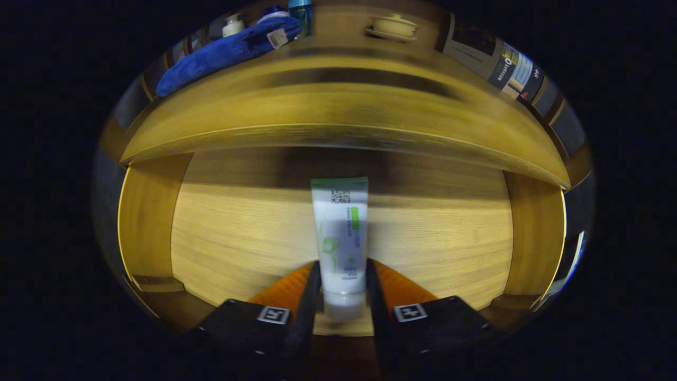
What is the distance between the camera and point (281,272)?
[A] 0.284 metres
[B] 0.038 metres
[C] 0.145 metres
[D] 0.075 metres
[C]
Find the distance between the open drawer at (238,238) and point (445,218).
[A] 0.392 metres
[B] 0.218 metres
[B]
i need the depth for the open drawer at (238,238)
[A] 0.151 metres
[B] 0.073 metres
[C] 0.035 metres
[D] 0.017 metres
[A]
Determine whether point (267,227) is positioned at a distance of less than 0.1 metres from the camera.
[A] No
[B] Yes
[A]
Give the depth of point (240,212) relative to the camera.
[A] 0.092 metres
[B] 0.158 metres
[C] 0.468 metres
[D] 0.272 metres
[B]
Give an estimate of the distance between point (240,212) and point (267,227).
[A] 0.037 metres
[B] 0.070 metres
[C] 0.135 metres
[A]
